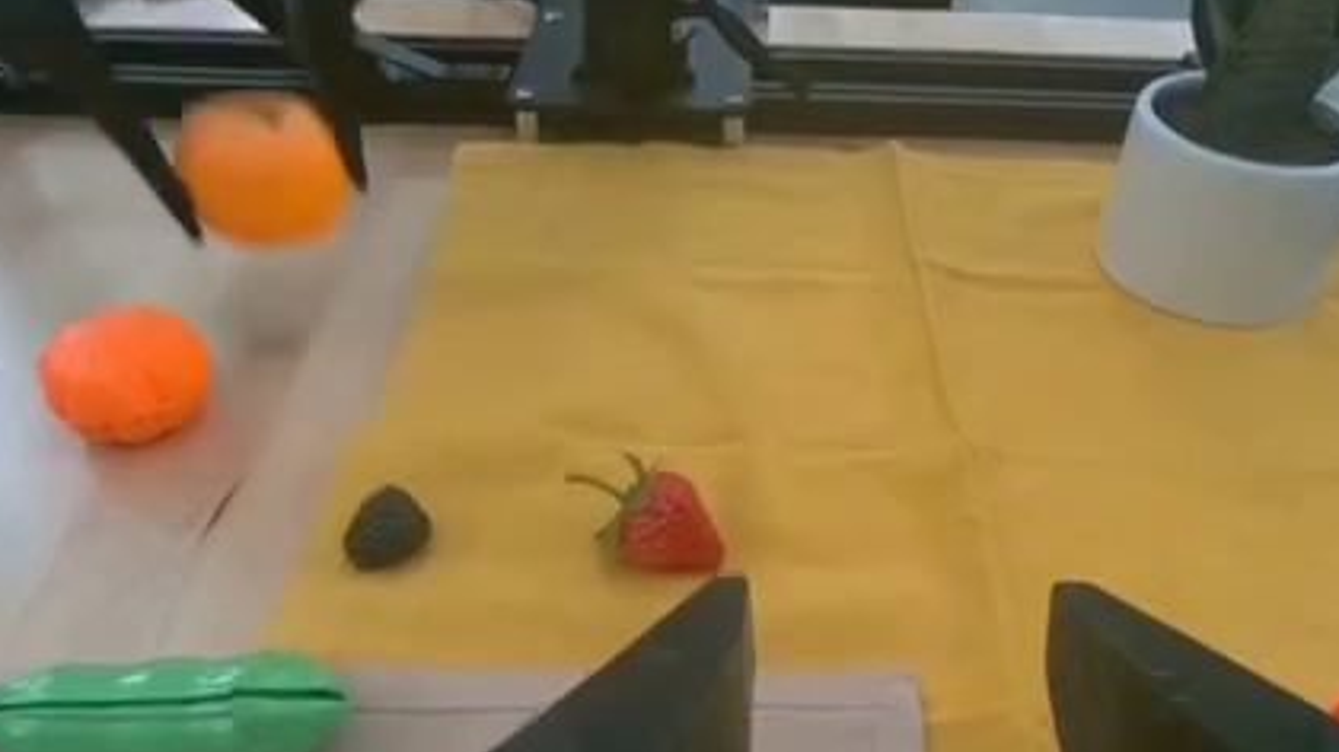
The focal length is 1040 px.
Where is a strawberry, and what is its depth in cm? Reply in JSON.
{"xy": [661, 517], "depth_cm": 32.0}
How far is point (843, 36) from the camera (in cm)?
64.1
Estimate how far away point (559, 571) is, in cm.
33.1
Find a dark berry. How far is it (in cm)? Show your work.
Position in the image: (387, 527)
Opposite edges: (353, 566), (416, 503)
Span in pixels = √((416 − 353)² + (566 − 503)²) = 89 px
Real span ≈ 2.7 cm
Distance from the camera = focal length × real span ÷ span in pixels = 1040 × 2.7 ÷ 89 = 31.6 cm
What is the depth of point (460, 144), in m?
0.54
